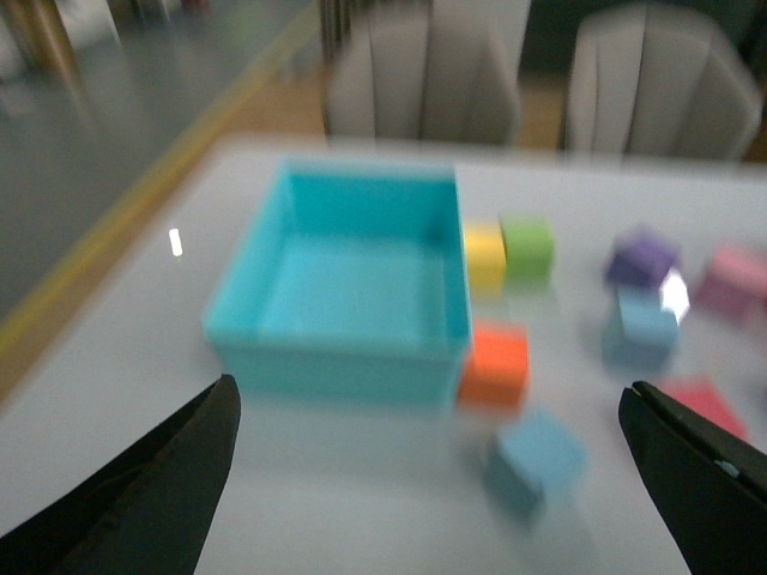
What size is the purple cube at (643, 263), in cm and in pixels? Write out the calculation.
True span ≈ 6.8 cm
Opposite edges: (634, 286), (655, 234)
Span in the image = √((655 - 634)² + (286 - 234)²) = 56 px
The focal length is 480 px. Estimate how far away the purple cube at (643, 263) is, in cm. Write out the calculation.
Depth = focal length × true span / span in the image = 480 × 6.8 / 56 = 58.3 cm
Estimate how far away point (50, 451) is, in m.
0.434
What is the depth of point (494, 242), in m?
0.569
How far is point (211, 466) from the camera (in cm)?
8.8
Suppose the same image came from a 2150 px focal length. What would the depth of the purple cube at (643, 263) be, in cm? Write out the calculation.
Depth = focal length × true span / span in the image = 2150 × 6.8 / 56 = 261.1 cm
